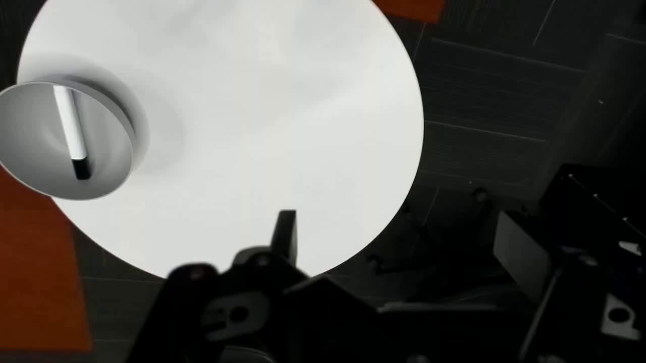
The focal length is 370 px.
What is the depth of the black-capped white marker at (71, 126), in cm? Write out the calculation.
True span: about 14.0 cm
Edges: (61, 85), (84, 179)
Span in the image = sqrt((84 - 61)^2 + (179 - 85)^2) = 97 px
Depth = focal length * true span / span in the image = 370 * 14.0 / 97 = 53.4 cm
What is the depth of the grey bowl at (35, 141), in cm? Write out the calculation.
True span: about 16.4 cm
Edges: (69, 80), (69, 199)
Span in the image = 199 - 80 = 119 px
Depth = focal length * true span / span in the image = 370 * 16.4 / 119 = 51.0 cm
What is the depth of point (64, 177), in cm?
53.5
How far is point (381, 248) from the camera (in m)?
1.614
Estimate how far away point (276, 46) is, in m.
0.503
